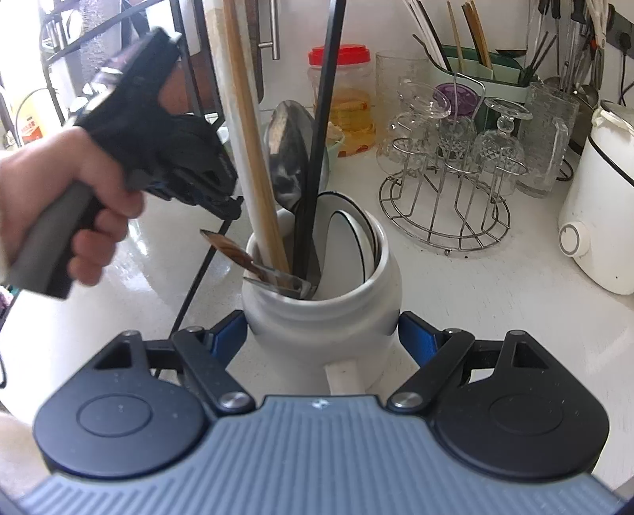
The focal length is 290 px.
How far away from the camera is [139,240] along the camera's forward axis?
339mm

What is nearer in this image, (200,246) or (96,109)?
(96,109)

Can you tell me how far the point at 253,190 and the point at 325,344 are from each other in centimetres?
6.1

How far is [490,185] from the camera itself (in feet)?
1.072

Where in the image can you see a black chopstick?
(325, 119)

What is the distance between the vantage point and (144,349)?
7.1 centimetres

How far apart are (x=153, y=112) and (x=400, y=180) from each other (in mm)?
312

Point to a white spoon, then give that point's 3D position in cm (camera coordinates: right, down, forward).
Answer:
(349, 238), at (1.2, -0.2, 11.9)

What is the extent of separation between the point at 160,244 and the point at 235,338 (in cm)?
28.0

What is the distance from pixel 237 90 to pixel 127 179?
12.8 centimetres

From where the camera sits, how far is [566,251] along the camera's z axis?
244 millimetres

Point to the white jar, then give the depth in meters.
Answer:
(317, 313), 0.101 meters

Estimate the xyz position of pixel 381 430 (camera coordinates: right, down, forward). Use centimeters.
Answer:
(1.1, 3.5, 4.6)

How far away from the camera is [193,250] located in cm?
31.8

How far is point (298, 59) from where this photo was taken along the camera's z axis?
1.400 feet

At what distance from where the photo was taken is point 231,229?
33.3 centimetres

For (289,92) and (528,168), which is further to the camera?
(289,92)

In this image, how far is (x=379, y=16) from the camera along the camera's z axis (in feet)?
1.175

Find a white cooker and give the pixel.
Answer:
(594,218)

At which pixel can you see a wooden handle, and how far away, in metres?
[254,159], 0.090 metres

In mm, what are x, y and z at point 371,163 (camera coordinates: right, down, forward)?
(78, -121, 420)

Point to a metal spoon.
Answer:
(287,159)

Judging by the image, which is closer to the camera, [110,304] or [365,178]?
[110,304]
